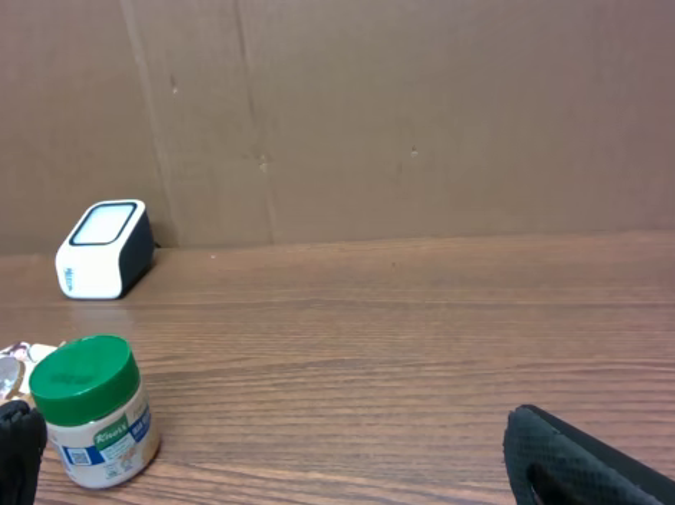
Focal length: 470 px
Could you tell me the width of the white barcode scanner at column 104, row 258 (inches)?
4.5 inches.
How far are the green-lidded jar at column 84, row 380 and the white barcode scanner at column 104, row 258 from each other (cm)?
29.0 centimeters.
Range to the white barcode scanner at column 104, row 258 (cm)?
55.5 centimeters.
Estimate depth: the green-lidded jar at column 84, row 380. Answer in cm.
29.0 centimeters.
